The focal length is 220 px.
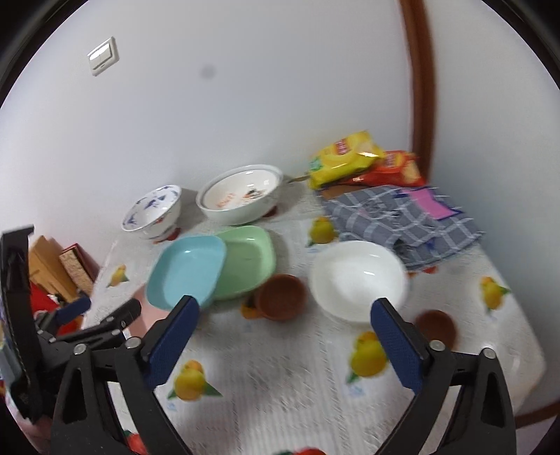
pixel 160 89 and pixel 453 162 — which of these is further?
pixel 453 162

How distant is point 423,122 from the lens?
0.467m

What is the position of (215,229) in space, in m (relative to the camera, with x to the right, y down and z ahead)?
(-0.157, -0.022, 0.472)

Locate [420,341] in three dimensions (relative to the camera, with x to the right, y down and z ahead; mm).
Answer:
(55, 42, 68)

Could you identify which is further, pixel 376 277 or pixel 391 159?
pixel 391 159

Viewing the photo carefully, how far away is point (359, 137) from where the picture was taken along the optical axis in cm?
43.3

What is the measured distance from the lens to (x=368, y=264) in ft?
0.951

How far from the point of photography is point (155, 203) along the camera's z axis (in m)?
0.526

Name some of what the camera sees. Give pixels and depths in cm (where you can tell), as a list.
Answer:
- plain white bowl (357, 277): 30.0 cm
- light switch (103, 56)
- brown trim strip (418, 88): 40.2 cm

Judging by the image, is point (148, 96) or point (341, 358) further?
point (148, 96)

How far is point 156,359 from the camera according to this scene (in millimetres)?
62

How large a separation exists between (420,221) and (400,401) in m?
0.301

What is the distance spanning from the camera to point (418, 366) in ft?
0.189

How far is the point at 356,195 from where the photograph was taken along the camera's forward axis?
1.312ft

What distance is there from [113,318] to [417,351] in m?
0.198

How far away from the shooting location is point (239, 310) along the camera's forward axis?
312 mm

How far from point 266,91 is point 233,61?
0.116 meters

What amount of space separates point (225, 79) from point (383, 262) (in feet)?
1.658
